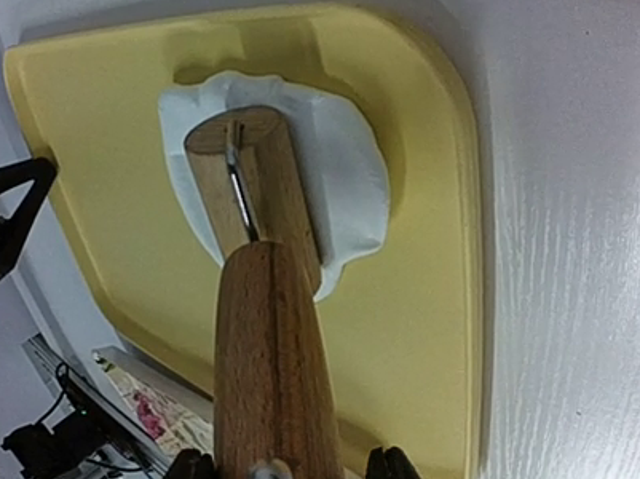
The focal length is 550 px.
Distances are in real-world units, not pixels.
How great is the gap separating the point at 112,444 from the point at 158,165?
565mm

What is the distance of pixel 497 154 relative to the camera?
13.5cm

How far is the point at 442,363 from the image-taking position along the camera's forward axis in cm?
18.9

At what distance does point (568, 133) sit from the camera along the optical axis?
0.118 meters

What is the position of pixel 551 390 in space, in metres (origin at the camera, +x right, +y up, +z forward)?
(0.074, -0.049, 0.163)

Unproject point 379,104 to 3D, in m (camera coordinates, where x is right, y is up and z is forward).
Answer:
(0.016, 0.037, 0.148)

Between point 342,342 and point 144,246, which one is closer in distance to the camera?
point 342,342

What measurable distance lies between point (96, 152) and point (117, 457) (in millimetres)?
555

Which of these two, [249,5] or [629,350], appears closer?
[629,350]

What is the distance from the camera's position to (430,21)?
12.6 cm

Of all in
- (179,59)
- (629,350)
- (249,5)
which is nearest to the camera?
(629,350)

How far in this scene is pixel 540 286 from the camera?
147mm

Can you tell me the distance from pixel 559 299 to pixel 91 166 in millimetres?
261

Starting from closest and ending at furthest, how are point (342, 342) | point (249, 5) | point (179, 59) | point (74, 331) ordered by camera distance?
1. point (249, 5)
2. point (179, 59)
3. point (342, 342)
4. point (74, 331)

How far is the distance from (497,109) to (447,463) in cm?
16.1

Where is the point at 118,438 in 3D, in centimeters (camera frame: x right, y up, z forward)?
(-25.7, -26.2, 65.1)

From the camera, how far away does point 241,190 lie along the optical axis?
145mm

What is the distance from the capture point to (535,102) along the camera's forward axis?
12.0 centimetres

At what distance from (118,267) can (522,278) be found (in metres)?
0.279

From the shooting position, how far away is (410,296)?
0.181 metres

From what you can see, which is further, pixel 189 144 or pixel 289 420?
pixel 189 144

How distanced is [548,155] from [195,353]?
269mm

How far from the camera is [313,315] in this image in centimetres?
12.5
